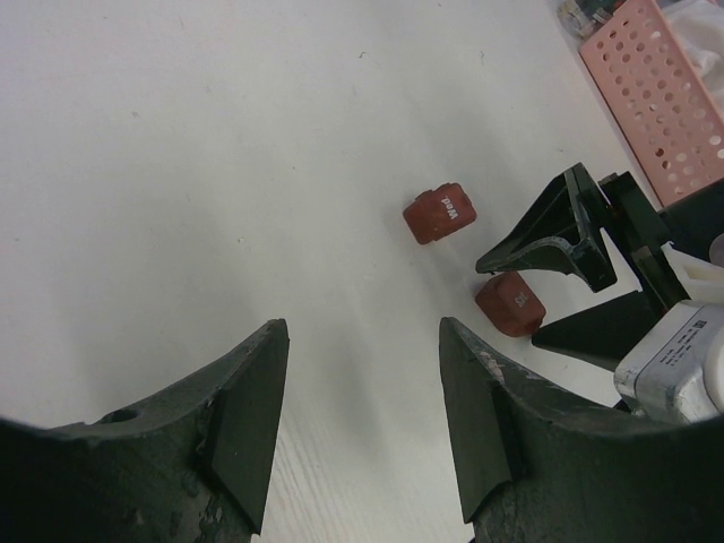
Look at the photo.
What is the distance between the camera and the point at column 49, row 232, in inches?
7.1 in
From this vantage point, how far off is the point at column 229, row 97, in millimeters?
246 mm
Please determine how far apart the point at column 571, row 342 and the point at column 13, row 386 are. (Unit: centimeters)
27.5 cm
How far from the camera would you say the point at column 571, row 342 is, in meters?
0.267 m
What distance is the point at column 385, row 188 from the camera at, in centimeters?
28.2 cm
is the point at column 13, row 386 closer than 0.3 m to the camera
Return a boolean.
true
